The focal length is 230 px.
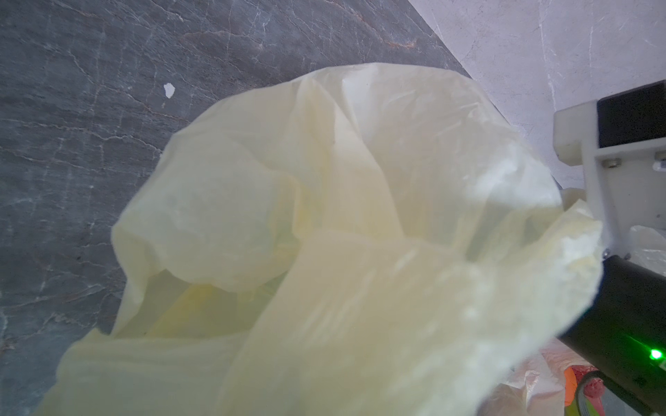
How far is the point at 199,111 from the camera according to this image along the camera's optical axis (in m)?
0.17

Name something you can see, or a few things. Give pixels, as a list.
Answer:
- bag (324, 216)

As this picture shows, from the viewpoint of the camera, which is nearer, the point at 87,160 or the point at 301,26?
the point at 87,160

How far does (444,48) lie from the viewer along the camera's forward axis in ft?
1.32

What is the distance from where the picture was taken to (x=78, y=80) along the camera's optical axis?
5.37 inches

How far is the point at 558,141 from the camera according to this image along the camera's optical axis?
143mm

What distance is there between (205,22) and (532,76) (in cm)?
53.4

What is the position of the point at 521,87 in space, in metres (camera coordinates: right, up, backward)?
(0.363, 0.201, -0.446)

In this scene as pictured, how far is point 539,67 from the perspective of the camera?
412 mm

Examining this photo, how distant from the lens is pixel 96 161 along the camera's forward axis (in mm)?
134

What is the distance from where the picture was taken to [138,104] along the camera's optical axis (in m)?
0.15

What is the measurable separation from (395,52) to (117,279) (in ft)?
1.17

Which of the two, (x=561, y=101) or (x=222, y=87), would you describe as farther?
(x=561, y=101)

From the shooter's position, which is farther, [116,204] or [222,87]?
[222,87]

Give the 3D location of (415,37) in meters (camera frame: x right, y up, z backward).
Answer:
(0.127, 0.231, -0.355)

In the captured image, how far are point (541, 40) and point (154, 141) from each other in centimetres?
55.1

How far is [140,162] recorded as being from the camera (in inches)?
5.66

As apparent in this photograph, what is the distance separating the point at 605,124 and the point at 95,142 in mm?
290
